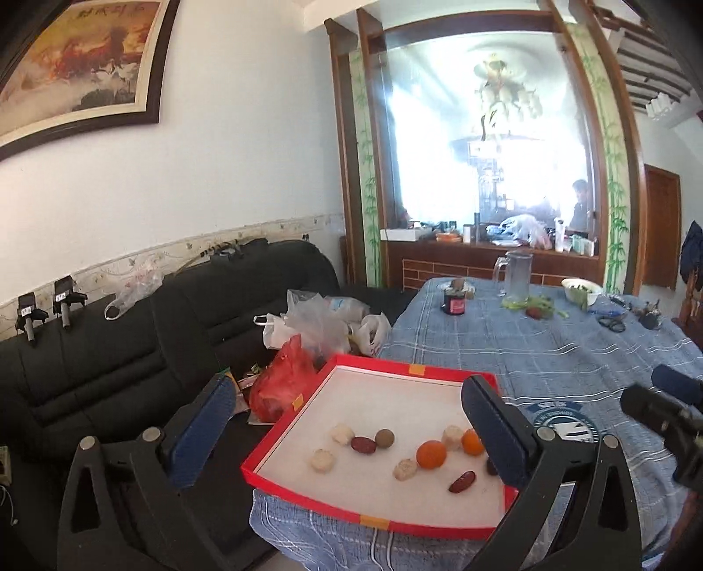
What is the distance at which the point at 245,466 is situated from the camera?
214 mm

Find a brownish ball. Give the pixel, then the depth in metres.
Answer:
(385, 437), 0.268 metres

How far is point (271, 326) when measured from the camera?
1051 millimetres

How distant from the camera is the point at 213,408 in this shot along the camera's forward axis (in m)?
0.083

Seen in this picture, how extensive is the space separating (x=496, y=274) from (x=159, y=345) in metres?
1.089

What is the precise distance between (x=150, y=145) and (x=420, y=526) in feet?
4.643

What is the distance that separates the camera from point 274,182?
142.7cm

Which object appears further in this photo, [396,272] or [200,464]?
[396,272]

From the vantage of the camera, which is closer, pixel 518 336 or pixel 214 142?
pixel 518 336

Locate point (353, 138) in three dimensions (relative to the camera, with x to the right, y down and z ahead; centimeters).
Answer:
(3.0, -101.7, 152.2)

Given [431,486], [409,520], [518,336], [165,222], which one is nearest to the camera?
[409,520]

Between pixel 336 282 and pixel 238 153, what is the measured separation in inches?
36.32

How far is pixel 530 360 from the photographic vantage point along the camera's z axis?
1.367 feet

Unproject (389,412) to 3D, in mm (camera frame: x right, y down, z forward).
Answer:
(54, 152, 335)

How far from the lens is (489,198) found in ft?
4.120

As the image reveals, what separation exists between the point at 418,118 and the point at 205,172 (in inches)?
48.35

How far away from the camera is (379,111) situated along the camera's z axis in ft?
4.425

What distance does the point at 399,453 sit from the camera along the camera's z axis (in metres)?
0.263
